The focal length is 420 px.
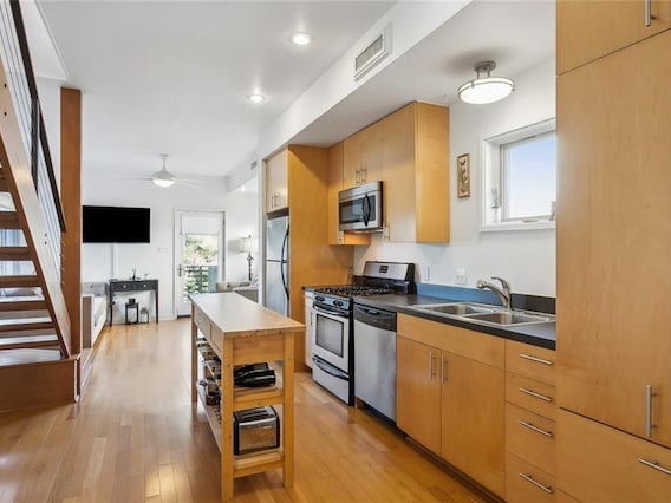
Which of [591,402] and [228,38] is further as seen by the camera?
[228,38]

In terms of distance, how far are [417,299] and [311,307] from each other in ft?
4.01

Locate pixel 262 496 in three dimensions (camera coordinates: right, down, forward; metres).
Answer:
(-0.37, 1.27, 2.17)

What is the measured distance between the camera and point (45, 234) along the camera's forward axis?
2.90 m

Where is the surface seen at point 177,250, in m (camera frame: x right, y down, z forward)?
(-3.00, -0.01, 7.99)

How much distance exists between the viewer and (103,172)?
7.45 metres

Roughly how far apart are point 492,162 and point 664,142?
1.73 m

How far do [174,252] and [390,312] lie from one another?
6.19m

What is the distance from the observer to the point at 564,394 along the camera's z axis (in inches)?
61.0

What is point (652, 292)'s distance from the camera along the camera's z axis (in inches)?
50.0

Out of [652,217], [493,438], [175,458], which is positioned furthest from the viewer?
[175,458]

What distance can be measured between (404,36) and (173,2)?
135 centimetres

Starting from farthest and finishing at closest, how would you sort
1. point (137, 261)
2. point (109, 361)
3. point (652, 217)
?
point (137, 261) → point (109, 361) → point (652, 217)

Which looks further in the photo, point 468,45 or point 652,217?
point 468,45

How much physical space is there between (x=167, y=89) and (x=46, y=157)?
1220 millimetres

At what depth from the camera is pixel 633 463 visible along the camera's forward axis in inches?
52.2

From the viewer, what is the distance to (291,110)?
13.5 ft

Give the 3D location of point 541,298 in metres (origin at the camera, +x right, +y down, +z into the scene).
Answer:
(1.22, 0.28, 2.47)

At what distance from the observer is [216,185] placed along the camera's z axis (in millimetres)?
8317

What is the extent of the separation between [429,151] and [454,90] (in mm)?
458

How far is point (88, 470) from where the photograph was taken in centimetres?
242

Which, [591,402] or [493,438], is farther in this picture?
[493,438]

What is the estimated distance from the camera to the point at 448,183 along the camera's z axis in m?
3.20
